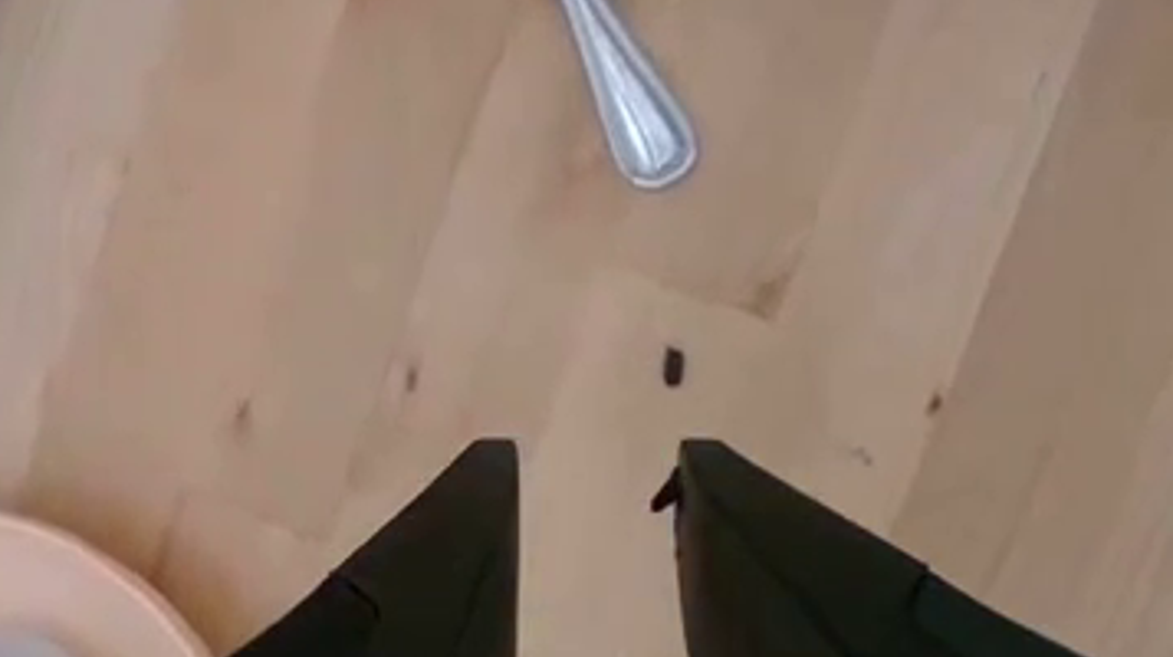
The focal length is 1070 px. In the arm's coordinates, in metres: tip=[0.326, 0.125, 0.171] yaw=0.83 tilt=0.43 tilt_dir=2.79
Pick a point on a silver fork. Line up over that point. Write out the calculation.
Silver fork: at (622, 64)
Where the gripper would land: (667, 408)
Gap right in the picture ~ -0.011 m
Gap up in the picture ~ 0.092 m
Picture right, in the arm's axes = (cos(yaw), sin(yaw)) = (cos(0.83), sin(0.83)) = (0.675, 0.738)
Picture up, in the arm's axes = (-sin(yaw), cos(yaw)) = (-0.738, 0.675)
Move = gap right * picture right + gap up * picture up = -0.011 * (0.675, 0.738) + 0.092 * (-0.738, 0.675) = (-0.075, 0.054) m
Goal = tip + move = (0.326, 0.125) + (-0.075, 0.054) = (0.251, 0.179) m
Distance to move = sqrt((-0.075)**2 + 0.054**2) = 0.092 m
Lined up already (within 0.02 m)? 0.092 >= 0.02, so no
